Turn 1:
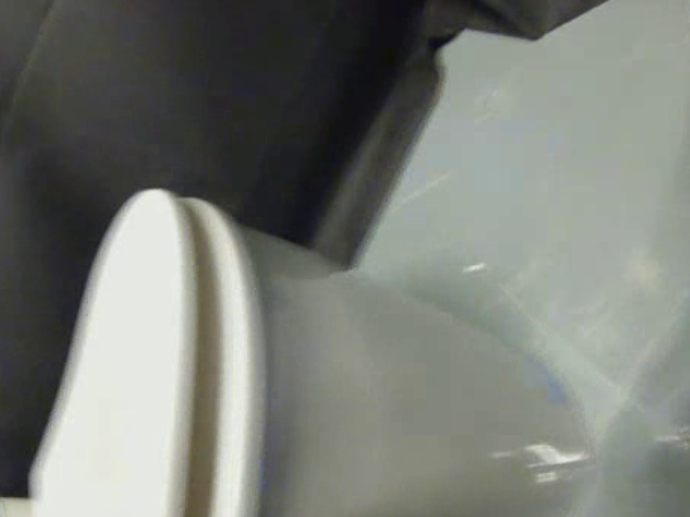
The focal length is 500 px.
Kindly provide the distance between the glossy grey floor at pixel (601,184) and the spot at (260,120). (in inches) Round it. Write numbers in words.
Eighteen inches.
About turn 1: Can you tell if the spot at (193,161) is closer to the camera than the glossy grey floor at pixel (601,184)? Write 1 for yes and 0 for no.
0
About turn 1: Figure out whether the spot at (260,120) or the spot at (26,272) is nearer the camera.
The spot at (26,272).
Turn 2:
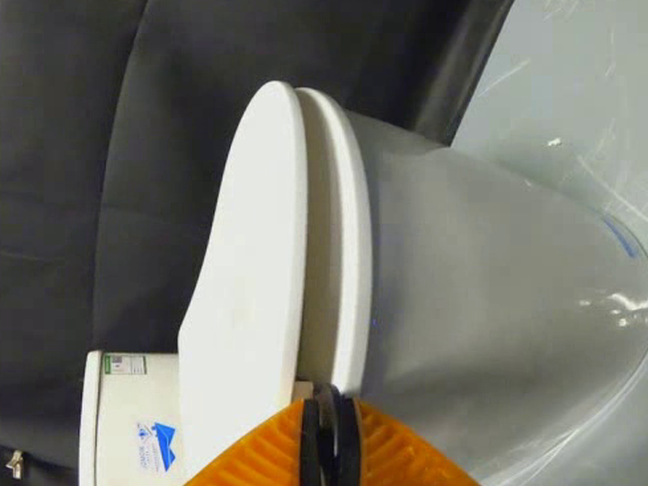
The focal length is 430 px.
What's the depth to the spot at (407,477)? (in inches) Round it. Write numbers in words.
Four inches.
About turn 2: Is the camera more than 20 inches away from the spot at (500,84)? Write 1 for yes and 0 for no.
1
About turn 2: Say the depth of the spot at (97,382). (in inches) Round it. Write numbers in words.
Twenty inches.
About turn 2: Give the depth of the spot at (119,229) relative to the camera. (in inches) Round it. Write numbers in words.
Twenty-eight inches.
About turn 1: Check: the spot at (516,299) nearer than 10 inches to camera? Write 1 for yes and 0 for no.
0
